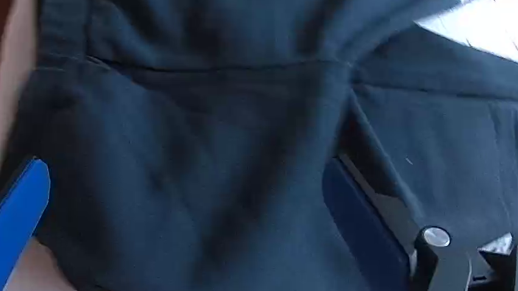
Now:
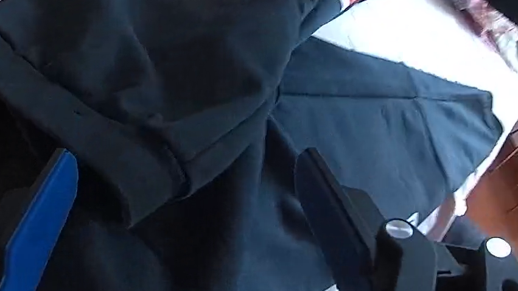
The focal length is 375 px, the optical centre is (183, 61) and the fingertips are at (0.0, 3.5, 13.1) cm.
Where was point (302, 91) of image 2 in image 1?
[397, 84]
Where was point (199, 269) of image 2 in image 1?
[228, 250]
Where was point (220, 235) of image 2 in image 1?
[258, 219]
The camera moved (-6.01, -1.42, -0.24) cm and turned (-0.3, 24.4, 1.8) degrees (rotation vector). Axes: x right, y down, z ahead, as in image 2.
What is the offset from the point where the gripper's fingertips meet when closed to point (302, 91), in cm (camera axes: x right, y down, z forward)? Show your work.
Same point in image 1: (397, 84)
Lens distortion: too large to triangulate
Depth by eye ~ 34.1 cm
Right of the camera ~ 11.2 cm
Down from the camera ~ 2.8 cm
From the fingertips = (right, down, depth) - fingertips = (11.2, 2.8, 34.1) - (0.0, 3.5, 13.1) = (11.2, -0.7, 21.0) cm
Would the fingertips close on that exact spot? no
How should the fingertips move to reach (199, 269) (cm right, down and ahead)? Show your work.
Same point in image 1: (228, 250)
Lens distortion: significant, but it mostly cancels in the depth
With the camera's turn undone = (228, 250) rotated by (0.3, -24.4, -1.8) degrees = (71, 256)
Shift in x = 71 - 199 = -128 px
Pixels from centre = 71 - 183 = -112 px
Depth = (focal length * move right - pixels from centre * move ahead) / shift = (375 * (-6.01) - (-112) * (-0.24)) / (-128) = (-2253.75 - 26.88) / (-128) = -2280.63 / (-128) = 17.8 cm
Right of the camera ~ 0.9 cm
Down from the camera ~ 11.1 cm
From the fingertips = (right, down, depth) - fingertips = (0.9, 11.1, 17.8) - (0.0, 3.5, 13.1) = (0.9, 7.6, 4.7) cm
Would the fingertips close on that exact spot? no
